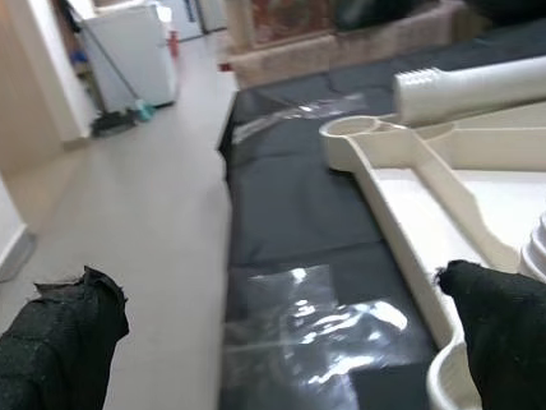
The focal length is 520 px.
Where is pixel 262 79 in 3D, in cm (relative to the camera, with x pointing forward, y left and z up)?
(115.8, 2.8, 27.4)

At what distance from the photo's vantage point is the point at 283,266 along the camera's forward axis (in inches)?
14.35

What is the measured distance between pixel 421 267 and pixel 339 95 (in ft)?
1.52

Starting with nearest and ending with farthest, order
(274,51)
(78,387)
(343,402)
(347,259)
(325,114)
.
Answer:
(78,387), (343,402), (347,259), (325,114), (274,51)

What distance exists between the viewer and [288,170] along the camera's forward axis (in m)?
0.52

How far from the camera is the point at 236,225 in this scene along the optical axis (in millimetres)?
452

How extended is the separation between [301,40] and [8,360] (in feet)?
3.82

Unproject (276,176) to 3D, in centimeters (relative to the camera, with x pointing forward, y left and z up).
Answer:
(51.6, -0.1, 2.7)

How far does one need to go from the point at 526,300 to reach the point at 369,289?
24.3 cm

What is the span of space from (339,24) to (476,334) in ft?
3.72

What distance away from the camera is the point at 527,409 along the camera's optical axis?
7.7 cm

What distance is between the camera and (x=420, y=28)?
1.14 meters

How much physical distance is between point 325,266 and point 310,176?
0.520 ft

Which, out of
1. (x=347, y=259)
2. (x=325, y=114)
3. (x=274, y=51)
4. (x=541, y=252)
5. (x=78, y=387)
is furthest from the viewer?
(x=274, y=51)

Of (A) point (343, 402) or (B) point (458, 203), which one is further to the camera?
(B) point (458, 203)

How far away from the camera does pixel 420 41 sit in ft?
3.75

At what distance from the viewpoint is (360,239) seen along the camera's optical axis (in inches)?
14.80

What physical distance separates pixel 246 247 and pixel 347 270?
0.306ft

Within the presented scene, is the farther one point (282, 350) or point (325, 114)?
point (325, 114)

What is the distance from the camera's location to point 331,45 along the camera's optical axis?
1.14 meters

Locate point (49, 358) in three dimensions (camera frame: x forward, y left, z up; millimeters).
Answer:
(69, 31, -21)

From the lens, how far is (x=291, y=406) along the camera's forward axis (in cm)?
24.5

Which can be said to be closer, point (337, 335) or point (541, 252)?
point (541, 252)
